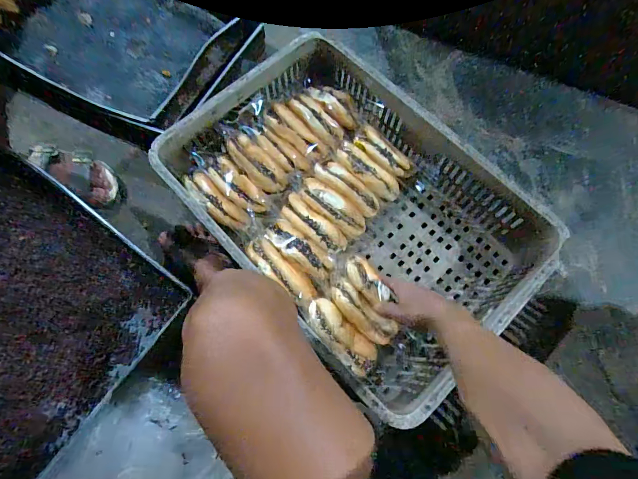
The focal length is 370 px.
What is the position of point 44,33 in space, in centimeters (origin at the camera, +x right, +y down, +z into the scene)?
(-60.3, -45.1, 80.4)

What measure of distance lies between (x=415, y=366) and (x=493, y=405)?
253mm

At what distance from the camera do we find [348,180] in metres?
0.691

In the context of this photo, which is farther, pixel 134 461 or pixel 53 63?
pixel 53 63

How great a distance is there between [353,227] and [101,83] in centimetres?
64.9

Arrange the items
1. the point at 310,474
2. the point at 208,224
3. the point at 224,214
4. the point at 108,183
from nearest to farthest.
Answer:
the point at 310,474, the point at 208,224, the point at 224,214, the point at 108,183

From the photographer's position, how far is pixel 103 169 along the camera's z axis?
2.424ft

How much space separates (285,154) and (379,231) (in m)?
0.240

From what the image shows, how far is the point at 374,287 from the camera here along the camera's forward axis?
61.2 cm

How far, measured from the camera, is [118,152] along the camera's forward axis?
770mm

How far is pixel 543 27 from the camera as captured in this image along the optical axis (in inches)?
22.37

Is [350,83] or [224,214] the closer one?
[224,214]

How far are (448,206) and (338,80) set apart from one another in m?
0.342

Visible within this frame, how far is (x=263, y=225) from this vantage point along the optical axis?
2.230 feet

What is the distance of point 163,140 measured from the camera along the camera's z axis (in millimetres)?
635

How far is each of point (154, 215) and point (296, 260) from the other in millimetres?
324

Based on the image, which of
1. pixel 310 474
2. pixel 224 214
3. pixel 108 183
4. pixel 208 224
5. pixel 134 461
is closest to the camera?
pixel 310 474

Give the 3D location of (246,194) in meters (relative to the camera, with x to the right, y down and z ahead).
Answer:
(-0.137, -0.084, 0.691)

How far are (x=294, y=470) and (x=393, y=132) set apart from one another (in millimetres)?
648

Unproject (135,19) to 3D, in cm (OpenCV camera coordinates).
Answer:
(-43.2, -51.6, 86.1)

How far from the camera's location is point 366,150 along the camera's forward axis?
0.721 meters

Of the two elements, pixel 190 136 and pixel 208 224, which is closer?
pixel 208 224

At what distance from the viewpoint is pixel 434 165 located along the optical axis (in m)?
0.745
